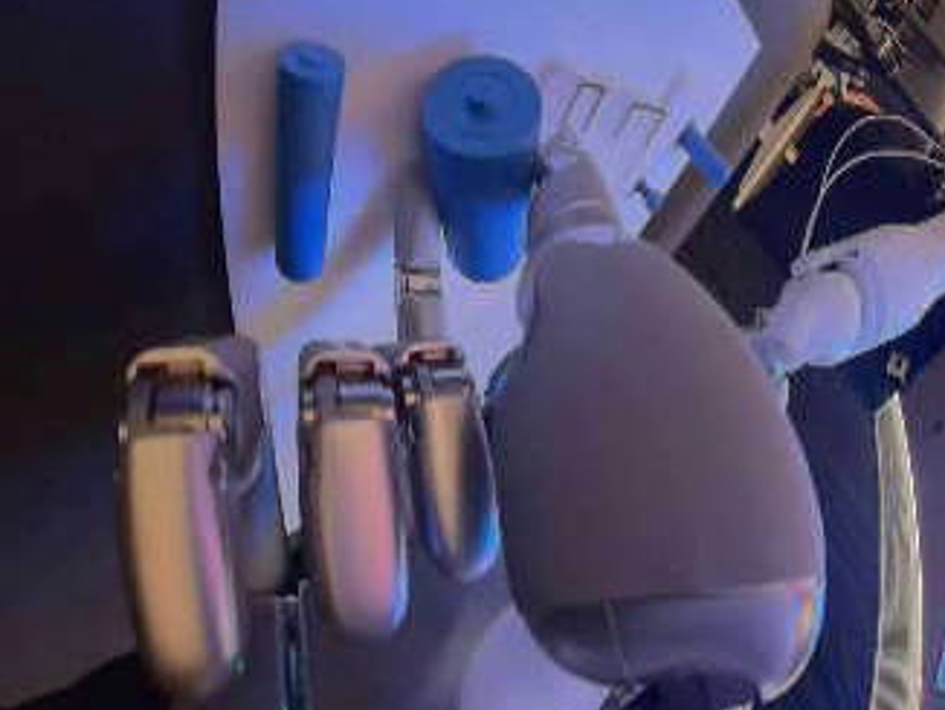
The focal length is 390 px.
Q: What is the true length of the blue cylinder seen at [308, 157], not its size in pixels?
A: 4.9 centimeters
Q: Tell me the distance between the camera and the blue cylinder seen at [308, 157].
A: 7.6 centimeters
